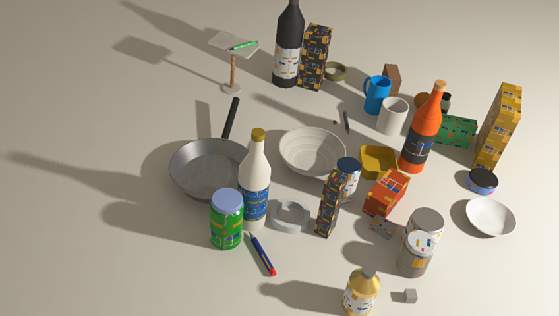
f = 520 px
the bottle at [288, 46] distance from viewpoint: 1.67 metres
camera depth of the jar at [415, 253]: 1.21 metres
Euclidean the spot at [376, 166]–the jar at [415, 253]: 0.39 metres
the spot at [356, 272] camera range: 1.13 metres
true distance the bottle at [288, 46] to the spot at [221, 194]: 0.66 metres
